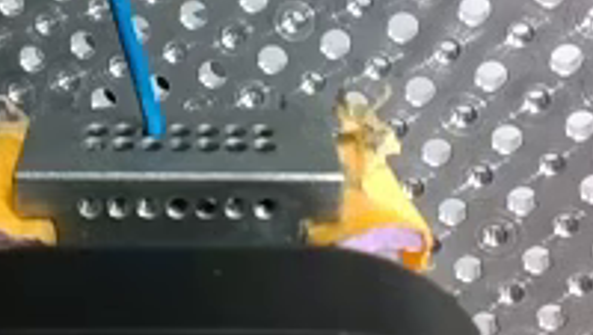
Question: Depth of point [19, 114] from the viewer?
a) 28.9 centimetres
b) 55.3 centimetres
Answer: a

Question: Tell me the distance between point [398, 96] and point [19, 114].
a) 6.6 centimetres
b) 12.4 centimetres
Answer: b

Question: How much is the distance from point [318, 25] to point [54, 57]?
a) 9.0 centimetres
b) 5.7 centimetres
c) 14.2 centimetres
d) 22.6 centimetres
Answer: a

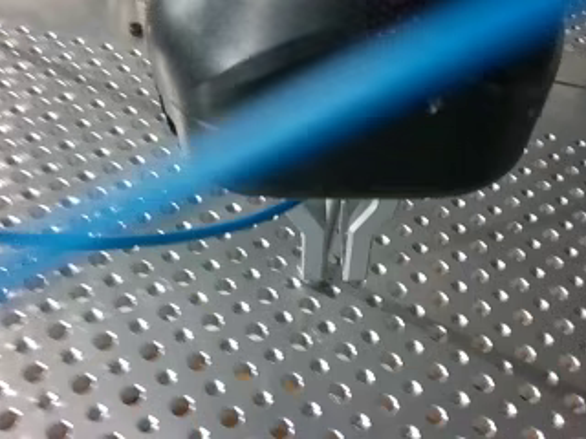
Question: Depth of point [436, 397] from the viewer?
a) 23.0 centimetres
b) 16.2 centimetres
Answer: a

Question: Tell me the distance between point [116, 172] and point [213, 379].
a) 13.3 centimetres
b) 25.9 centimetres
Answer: a

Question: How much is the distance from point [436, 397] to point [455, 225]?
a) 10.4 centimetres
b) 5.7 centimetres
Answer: a

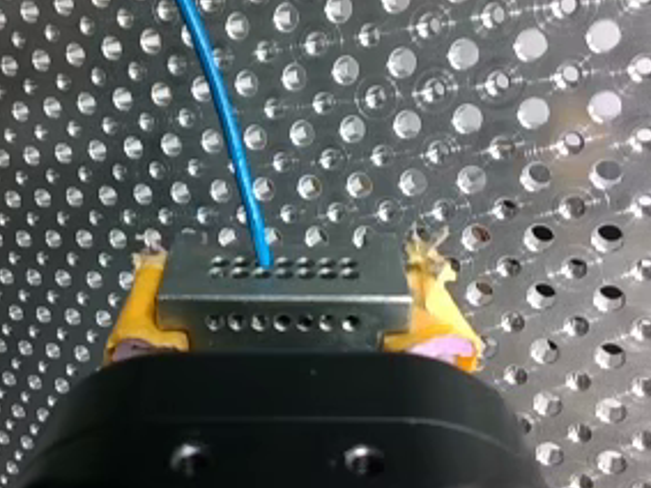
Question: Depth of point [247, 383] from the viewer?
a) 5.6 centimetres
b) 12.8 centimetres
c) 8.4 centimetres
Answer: c

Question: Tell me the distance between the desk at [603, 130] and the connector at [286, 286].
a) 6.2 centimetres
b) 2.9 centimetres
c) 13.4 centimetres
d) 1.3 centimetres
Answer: c

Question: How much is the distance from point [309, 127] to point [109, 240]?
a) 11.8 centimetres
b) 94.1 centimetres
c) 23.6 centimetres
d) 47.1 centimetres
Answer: a

